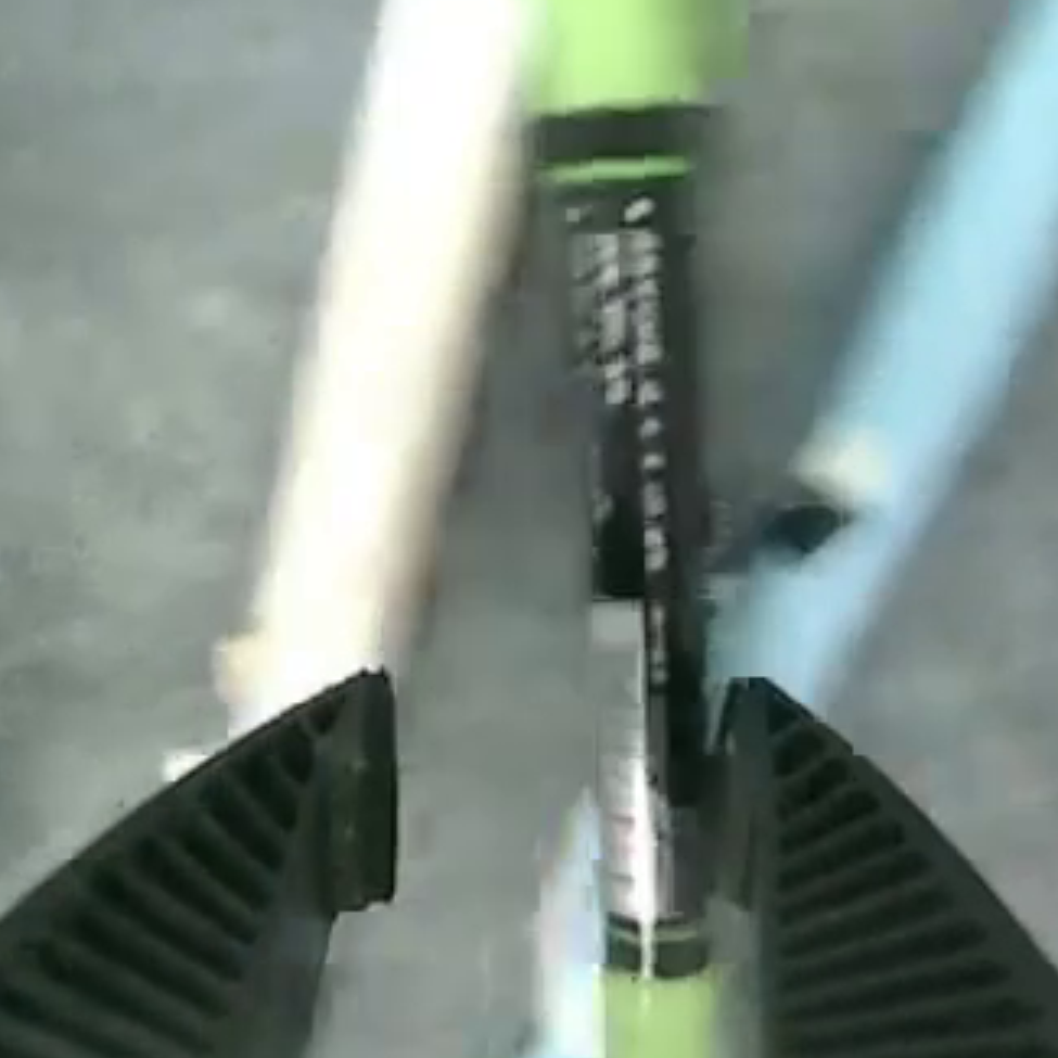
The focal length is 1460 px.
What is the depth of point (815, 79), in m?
0.132
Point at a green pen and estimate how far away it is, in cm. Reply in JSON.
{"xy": [620, 366], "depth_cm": 12.7}
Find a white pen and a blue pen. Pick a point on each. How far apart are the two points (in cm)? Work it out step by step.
White pen: at (395, 301), depth ≈ 13.0 cm
Blue pen: at (1010, 203), depth ≈ 12.8 cm
Offset across the image ≈ 5.4 cm
Depth offset = 13.0 − 12.8 = 0.2 cm
Straight-line distance = √(offset across the image² + depth offset²) = √(5.4² + 0.2²) = 5.4 cm
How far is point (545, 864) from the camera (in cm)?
15.0
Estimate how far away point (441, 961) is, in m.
0.152
